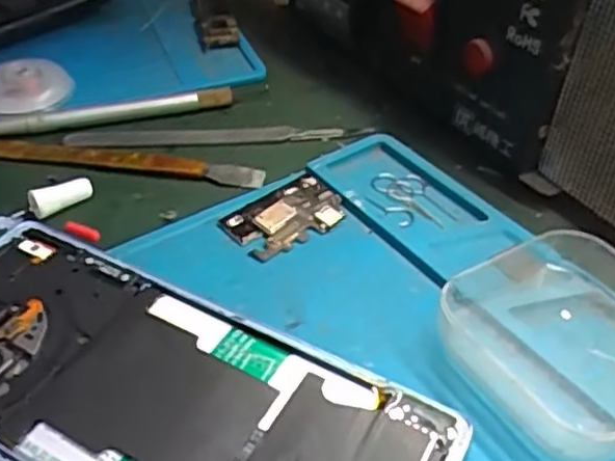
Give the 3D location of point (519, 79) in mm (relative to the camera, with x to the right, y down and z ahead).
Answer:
(73, -52, 245)

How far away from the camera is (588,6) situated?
0.22 metres

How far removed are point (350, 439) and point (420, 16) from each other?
165 mm

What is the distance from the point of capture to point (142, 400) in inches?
7.31

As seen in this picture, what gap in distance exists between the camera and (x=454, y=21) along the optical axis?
260 millimetres

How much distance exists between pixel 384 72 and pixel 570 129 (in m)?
0.09

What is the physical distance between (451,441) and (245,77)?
207 millimetres

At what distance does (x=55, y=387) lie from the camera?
18.8 centimetres

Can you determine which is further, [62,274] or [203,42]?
[203,42]

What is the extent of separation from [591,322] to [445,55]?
0.12 m

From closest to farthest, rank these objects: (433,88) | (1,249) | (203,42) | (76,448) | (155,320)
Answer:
(76,448)
(155,320)
(1,249)
(433,88)
(203,42)

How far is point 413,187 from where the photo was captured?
269 mm

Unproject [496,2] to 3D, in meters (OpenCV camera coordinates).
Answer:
(0.064, -0.078, 0.241)

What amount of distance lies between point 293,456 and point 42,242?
11.6 cm

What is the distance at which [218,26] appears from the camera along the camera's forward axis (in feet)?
1.18

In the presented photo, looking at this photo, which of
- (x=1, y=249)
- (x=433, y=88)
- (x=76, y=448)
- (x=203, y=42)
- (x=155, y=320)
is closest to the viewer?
(x=76, y=448)

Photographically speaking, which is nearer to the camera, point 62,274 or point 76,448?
point 76,448

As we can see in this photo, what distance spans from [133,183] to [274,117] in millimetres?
69

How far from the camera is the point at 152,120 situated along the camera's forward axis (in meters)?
0.30

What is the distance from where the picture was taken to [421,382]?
0.21m

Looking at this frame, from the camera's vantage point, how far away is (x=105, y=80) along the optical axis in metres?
0.39

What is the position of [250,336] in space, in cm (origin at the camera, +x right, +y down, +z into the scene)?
(-1.7, 3.1, 20.5)
